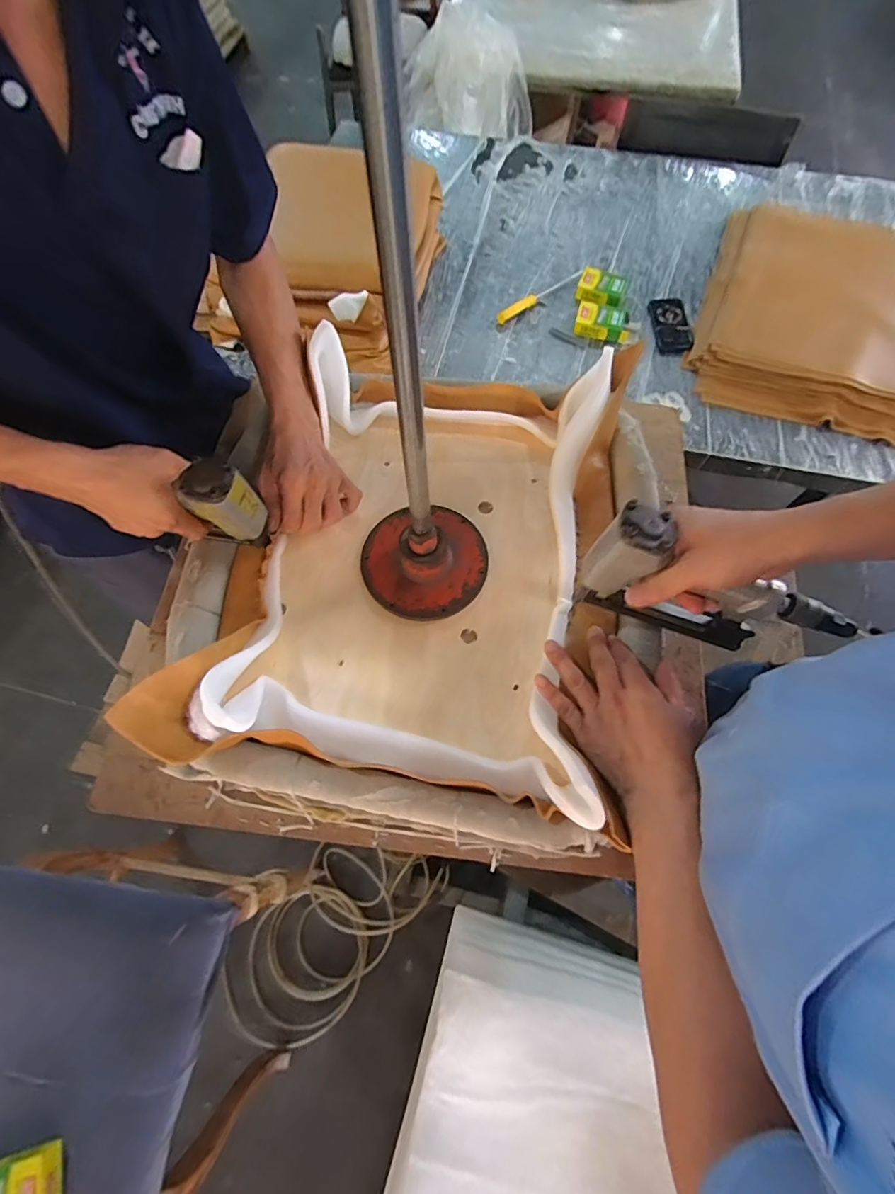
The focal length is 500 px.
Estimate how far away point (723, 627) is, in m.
0.46
